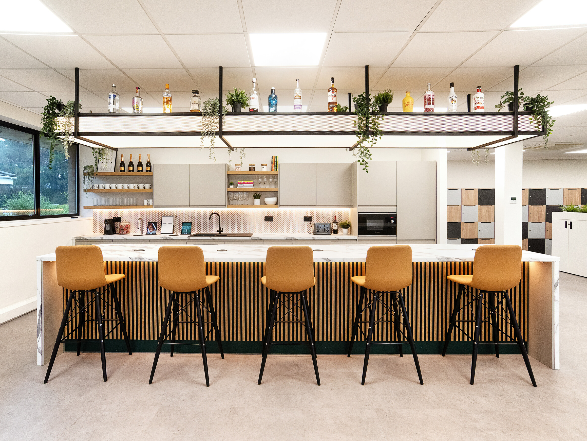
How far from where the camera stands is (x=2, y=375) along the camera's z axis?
2704mm

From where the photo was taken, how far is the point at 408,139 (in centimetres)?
347

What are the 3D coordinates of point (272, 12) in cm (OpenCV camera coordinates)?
(-16, -151, 231)

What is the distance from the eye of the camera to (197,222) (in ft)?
19.4

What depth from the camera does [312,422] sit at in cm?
213

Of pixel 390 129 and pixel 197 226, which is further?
pixel 197 226

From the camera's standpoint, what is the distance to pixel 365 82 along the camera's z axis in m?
3.11

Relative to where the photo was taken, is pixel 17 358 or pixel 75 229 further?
pixel 75 229

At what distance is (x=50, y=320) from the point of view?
297 centimetres

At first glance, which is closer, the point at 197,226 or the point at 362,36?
the point at 362,36

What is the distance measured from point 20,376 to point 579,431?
4251 mm

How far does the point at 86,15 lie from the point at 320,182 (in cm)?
393

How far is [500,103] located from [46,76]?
4802 millimetres

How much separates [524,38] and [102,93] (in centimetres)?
439

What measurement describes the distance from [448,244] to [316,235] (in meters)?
2.30

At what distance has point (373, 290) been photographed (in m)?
2.71

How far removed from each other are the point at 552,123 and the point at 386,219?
8.35 ft

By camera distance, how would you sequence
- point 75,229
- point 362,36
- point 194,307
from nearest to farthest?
point 362,36
point 194,307
point 75,229

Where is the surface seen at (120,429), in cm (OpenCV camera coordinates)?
(-113, 136, 205)

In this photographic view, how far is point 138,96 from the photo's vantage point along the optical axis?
11.2 feet

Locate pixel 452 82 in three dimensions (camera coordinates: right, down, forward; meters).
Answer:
(1.76, -1.52, 3.52)

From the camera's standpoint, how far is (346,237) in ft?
17.6

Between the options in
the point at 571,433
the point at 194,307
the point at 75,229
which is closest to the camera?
the point at 571,433
